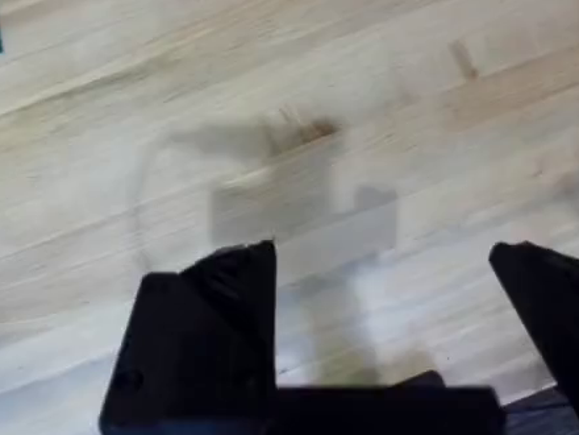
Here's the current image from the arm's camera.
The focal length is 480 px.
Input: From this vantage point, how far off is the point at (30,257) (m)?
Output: 0.503 meters
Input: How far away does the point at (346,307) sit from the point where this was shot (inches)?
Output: 21.0 inches
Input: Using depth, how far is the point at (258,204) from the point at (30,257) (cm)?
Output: 24.9 centimeters
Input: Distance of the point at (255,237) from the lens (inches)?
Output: 20.4 inches
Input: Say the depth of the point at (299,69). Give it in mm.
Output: 508 millimeters
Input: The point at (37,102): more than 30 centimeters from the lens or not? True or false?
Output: true
